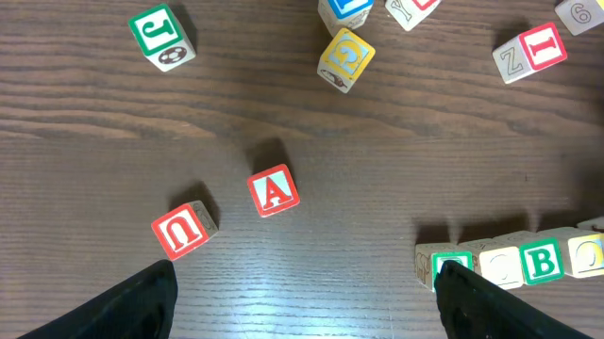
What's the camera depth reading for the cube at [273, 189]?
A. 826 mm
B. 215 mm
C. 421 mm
B

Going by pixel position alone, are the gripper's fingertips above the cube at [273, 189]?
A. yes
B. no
B

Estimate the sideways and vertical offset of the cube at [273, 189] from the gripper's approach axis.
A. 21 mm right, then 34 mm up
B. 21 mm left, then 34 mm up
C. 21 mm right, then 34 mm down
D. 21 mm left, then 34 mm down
D

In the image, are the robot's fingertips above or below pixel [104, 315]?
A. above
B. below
A

